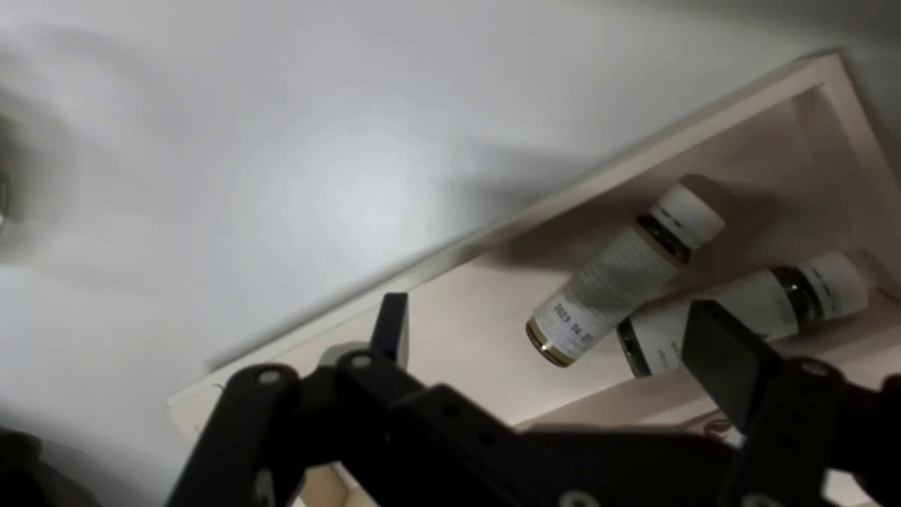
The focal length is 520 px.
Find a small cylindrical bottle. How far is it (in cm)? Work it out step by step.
Location: (612, 292)
Endpoints: (542, 353), (722, 190)
Span in the image = sqrt((722 - 542)^2 + (353 - 190)^2) = 243 px
Real span: about 9.0 cm
Depth = focal length * real span / span in the image = 520 * 9.0 / 243 = 19.3 cm
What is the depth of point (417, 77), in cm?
20.0
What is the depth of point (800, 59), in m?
0.175
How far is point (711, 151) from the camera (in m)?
0.185
